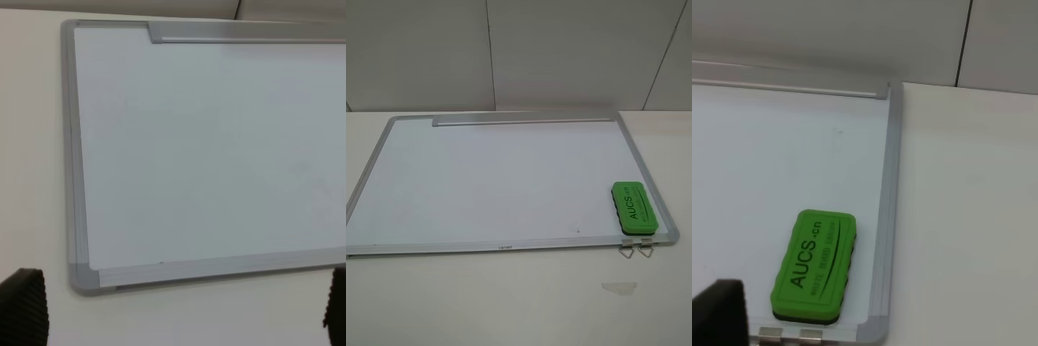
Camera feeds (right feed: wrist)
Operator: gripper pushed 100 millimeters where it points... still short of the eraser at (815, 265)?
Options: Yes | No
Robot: Yes
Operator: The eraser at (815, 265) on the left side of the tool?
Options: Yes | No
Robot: Yes
